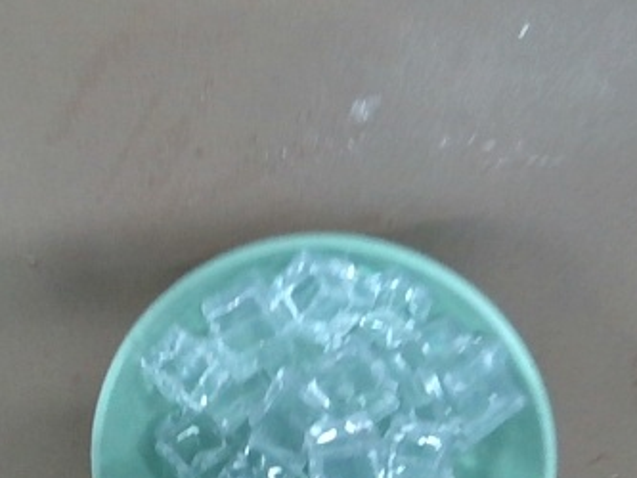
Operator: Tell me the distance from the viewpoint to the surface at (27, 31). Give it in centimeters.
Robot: 26.0 cm
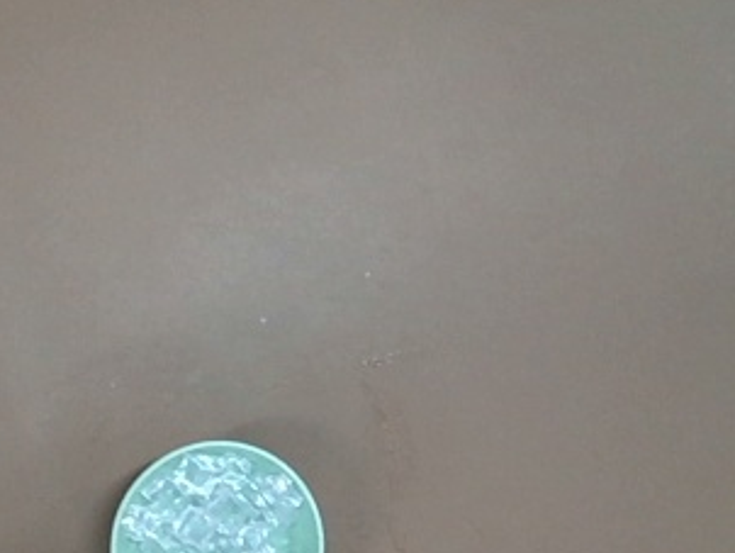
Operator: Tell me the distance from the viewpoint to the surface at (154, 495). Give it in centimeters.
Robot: 57.8 cm
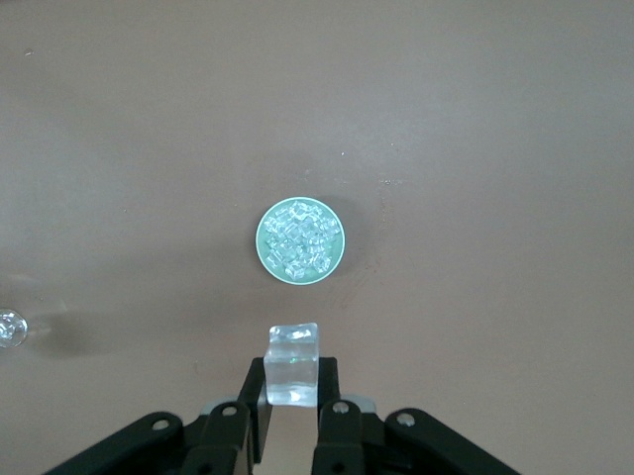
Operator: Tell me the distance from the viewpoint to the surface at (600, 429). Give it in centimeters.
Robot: 67.9 cm
